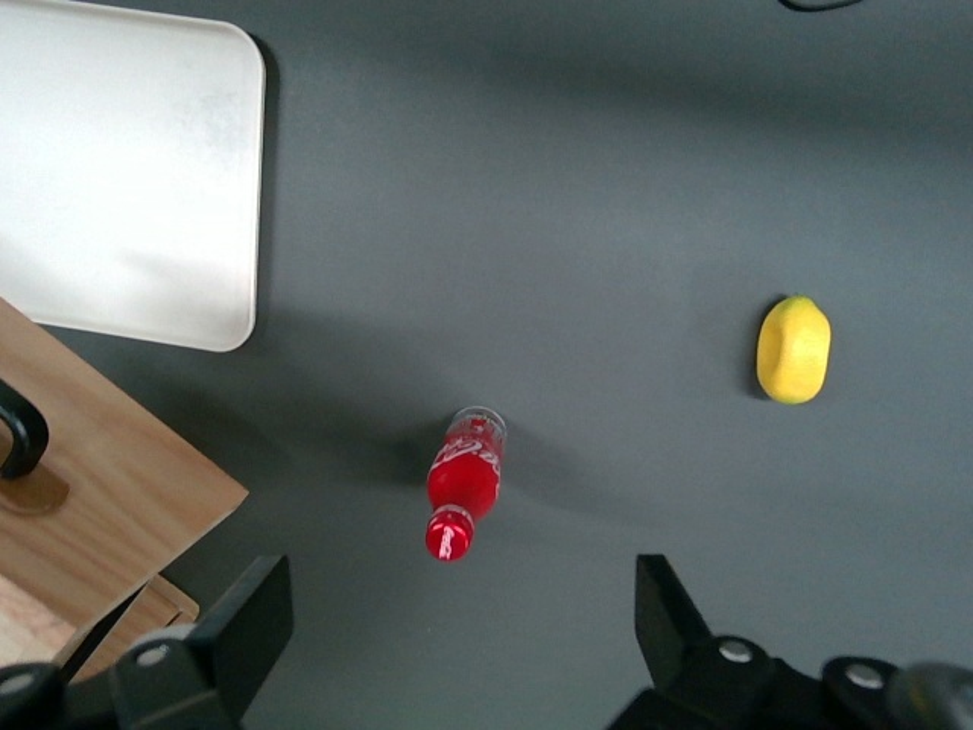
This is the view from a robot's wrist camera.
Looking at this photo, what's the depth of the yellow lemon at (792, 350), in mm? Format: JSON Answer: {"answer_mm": 449}
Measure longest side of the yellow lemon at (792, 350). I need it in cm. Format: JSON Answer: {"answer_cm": 8.7}
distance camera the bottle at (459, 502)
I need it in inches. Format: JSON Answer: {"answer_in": 15.0}
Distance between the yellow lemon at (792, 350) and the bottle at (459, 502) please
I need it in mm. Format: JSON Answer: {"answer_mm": 280}
